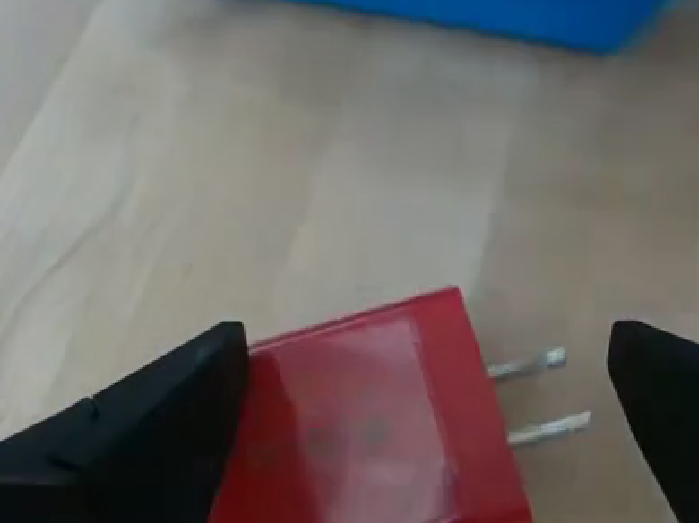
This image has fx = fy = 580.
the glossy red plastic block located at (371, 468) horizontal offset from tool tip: 1.0 cm to the left
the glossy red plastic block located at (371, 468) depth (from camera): 9.4 cm
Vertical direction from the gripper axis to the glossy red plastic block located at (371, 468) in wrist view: down
